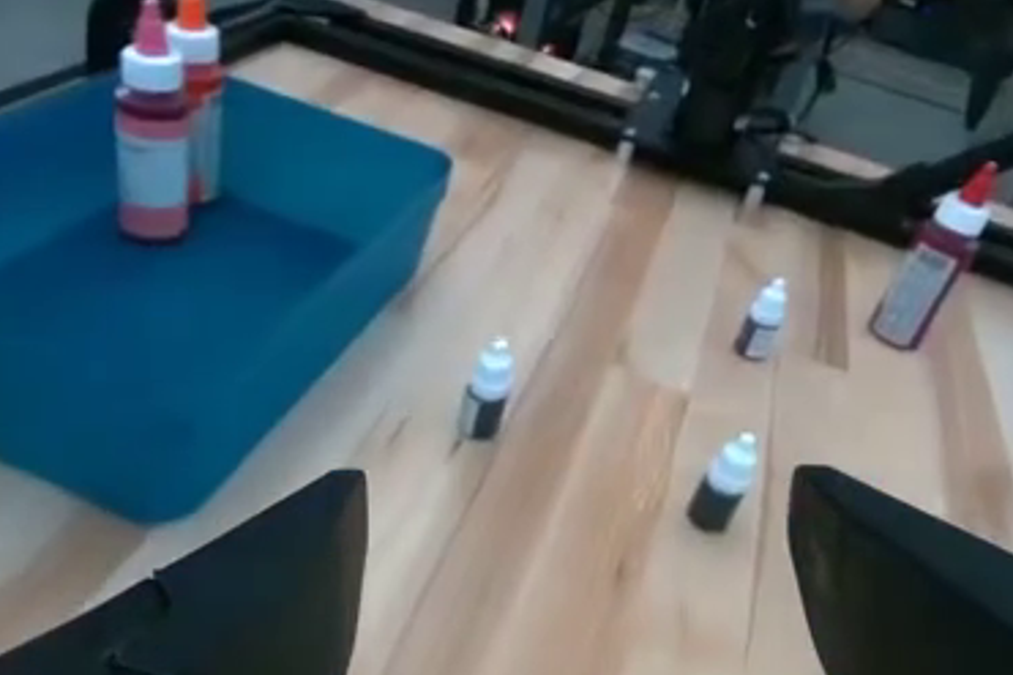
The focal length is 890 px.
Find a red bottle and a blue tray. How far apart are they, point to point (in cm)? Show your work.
Red bottle: at (946, 244), depth ~ 52.5 cm
Blue tray: at (132, 353), depth ~ 39.8 cm
Gap across the image ~ 43.6 cm
Depth gap = 52.5 - 39.8 = 12.7 cm
Straight-line distance = sqrt(gap across the image**2 + depth gap**2) = sqrt(43.6**2 + 12.7**2) = 45.4 cm
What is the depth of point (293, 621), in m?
0.080
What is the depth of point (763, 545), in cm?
39.0
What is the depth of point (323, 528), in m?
0.088
